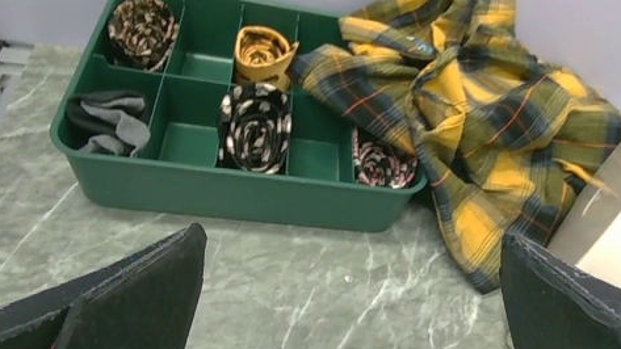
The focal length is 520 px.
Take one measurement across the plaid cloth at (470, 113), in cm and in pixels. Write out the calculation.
Actual span ≈ 29.7 cm
Endpoints: (371, 2), (562, 215)
Span in the image = sqrt((562 - 371)^2 + (215 - 2)^2) = 286 px
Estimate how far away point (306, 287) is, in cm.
45.5
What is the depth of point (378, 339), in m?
0.44
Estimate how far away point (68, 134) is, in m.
0.40
